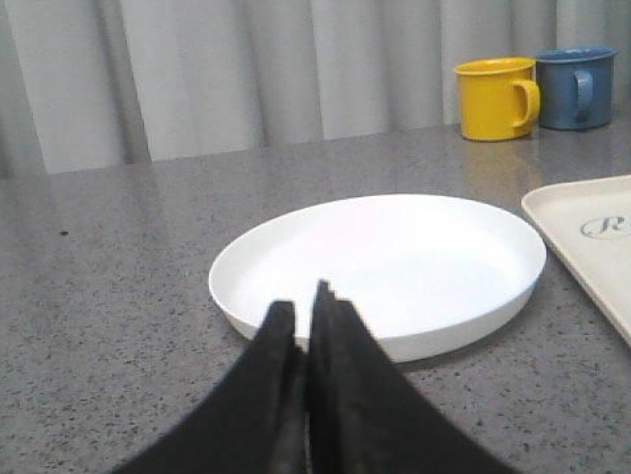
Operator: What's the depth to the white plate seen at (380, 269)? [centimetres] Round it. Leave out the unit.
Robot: 39
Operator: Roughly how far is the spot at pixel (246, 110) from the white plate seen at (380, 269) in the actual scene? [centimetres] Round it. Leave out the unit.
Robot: 36
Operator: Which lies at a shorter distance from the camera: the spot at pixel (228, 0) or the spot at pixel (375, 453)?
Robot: spot at pixel (375, 453)
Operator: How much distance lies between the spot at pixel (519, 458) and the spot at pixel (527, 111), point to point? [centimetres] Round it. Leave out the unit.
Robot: 42
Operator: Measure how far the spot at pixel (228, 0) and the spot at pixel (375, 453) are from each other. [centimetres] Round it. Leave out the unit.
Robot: 65
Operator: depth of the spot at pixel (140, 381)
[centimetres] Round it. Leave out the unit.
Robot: 31
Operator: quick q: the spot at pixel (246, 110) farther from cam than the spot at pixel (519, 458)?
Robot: yes
